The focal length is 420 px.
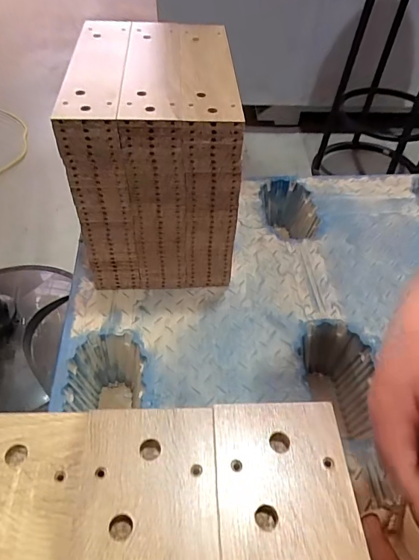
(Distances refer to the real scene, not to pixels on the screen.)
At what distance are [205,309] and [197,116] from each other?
1.199ft

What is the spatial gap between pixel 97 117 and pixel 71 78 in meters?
0.100

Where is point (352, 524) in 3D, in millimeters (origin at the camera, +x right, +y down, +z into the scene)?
(90, 154, 267)

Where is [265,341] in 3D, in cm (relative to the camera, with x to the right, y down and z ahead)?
(10.4, 11.3, 77.8)

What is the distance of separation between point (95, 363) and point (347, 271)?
547 millimetres

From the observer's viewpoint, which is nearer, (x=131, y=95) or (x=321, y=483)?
(x=321, y=483)

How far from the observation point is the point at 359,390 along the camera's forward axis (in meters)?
0.778

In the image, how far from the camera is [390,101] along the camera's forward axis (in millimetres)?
1388

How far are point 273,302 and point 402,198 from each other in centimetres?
47.9

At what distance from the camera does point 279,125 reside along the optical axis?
1.577 metres

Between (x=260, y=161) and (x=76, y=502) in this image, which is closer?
(x=76, y=502)

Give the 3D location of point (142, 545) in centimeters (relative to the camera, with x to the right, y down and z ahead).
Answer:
(-4.0, 16.0, 25.4)

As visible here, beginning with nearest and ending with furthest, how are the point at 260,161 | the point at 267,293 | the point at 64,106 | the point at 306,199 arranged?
1. the point at 64,106
2. the point at 267,293
3. the point at 306,199
4. the point at 260,161

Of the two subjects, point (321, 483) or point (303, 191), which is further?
point (303, 191)

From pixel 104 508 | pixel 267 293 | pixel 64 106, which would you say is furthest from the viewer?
pixel 267 293

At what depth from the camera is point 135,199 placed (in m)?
0.674

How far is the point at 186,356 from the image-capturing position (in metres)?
0.751

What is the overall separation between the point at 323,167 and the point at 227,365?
0.941 meters

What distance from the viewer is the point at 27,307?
99.1 cm

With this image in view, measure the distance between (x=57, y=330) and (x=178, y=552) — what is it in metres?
0.742

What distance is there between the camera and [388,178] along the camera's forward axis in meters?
1.077

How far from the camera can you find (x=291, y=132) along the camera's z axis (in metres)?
1.508

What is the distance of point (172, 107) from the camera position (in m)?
0.592
